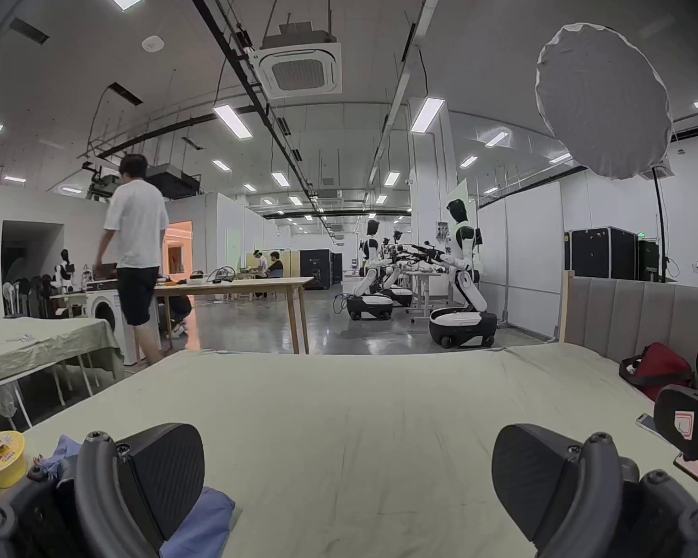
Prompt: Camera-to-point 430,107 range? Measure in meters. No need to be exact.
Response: approximately 3.5 m

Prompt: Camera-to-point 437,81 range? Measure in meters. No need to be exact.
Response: approximately 4.5 m

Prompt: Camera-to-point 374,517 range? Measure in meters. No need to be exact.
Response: approximately 0.3 m

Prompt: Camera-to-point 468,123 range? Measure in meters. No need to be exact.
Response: approximately 6.1 m

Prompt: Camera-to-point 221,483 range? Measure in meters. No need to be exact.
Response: approximately 0.3 m

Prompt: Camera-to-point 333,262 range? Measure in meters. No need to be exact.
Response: approximately 8.1 m

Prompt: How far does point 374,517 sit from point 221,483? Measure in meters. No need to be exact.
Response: approximately 0.3 m

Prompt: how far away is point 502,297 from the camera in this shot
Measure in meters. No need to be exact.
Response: approximately 3.3 m

